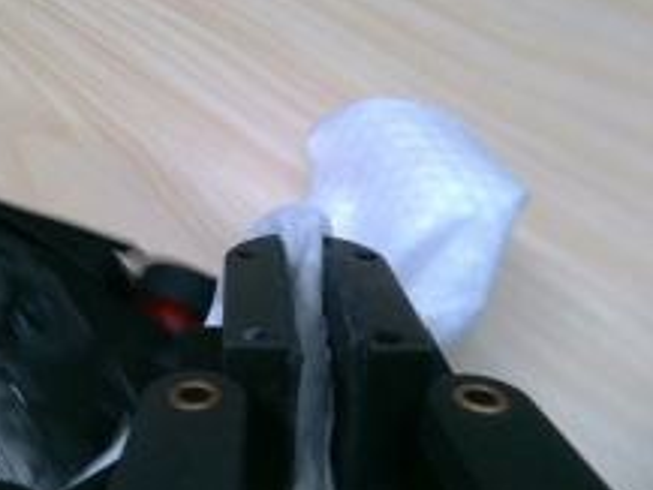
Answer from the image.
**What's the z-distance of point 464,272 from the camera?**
Depth: 102mm.

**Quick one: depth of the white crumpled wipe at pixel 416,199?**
Depth: 98mm.

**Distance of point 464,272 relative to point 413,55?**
114mm or so.

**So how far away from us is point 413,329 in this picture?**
Looks like 76mm.

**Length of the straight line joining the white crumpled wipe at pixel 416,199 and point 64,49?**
About 147mm.

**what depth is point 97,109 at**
I'd estimate 183mm.

